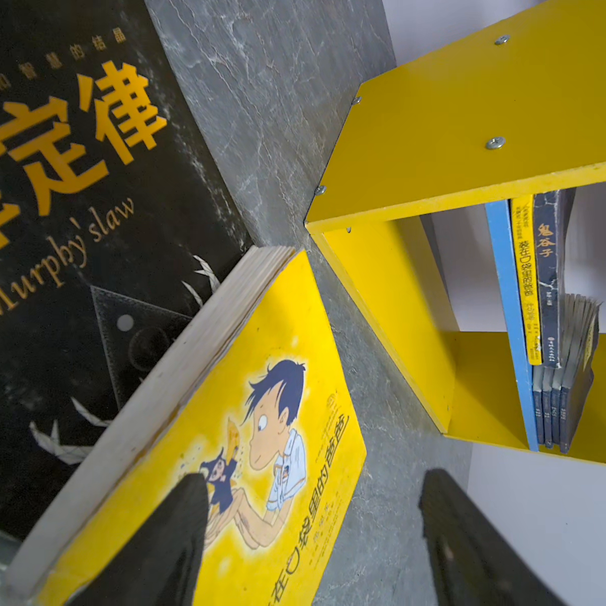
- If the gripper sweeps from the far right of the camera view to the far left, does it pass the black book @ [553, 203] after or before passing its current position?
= before
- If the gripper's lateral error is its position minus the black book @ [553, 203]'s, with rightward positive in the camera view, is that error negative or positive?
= negative
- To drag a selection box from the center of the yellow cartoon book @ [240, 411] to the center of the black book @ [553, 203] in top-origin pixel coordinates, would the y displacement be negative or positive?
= negative
